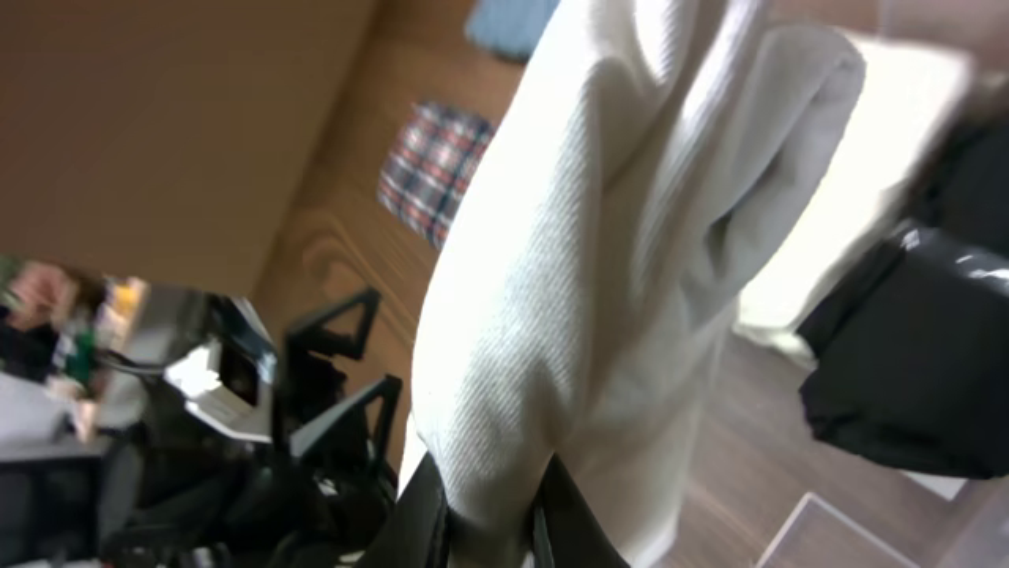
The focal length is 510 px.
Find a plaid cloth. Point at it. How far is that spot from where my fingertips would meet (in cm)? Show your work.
Where the fingertips would meet: pixel (498, 470), depth ≈ 9.5 cm
Plaid cloth: pixel (446, 134), depth ≈ 56.0 cm
Ahead = object depth - fingertip depth = 56.0 - 9.5 = 46.5 cm
Right of the fingertips ≈ -5.8 cm
Down from the fingertips ≈ -19.6 cm
Total distance = √(ahead² + right² + down²) = √(46.5² + (-5.8)² + (-19.6)²) = 50.8 cm
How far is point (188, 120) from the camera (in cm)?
70.3
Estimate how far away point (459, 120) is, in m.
0.558
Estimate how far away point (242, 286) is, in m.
0.867
